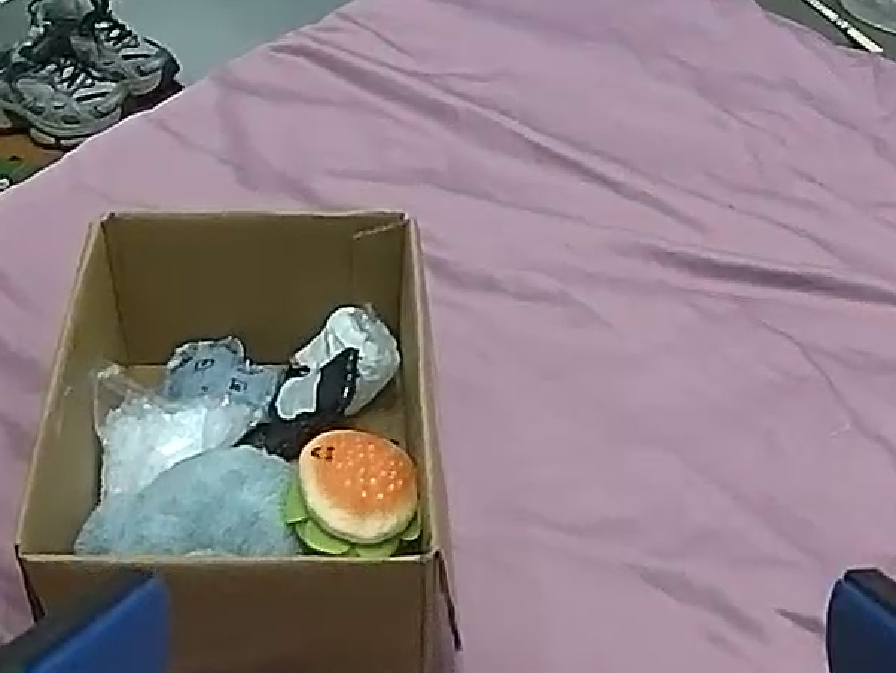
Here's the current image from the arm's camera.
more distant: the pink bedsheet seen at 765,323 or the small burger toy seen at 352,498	The pink bedsheet
